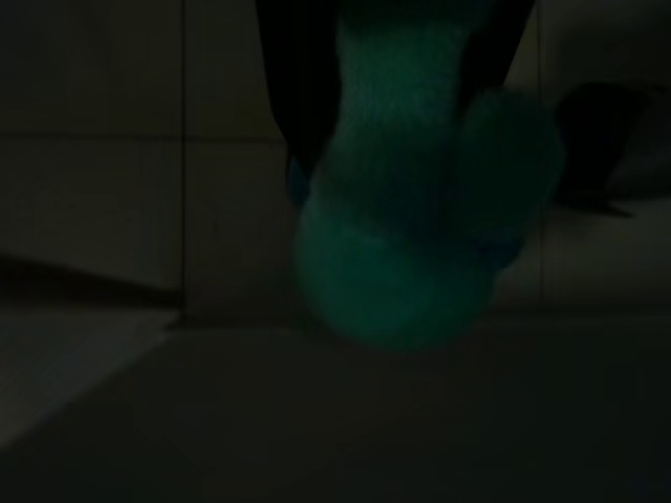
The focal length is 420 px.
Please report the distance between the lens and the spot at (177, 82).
63.0cm

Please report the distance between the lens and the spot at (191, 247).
64.3cm

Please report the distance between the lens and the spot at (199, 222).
64.2cm

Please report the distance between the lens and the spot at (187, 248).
64.3cm

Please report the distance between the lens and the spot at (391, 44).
6.7cm

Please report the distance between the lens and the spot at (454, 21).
6.6cm

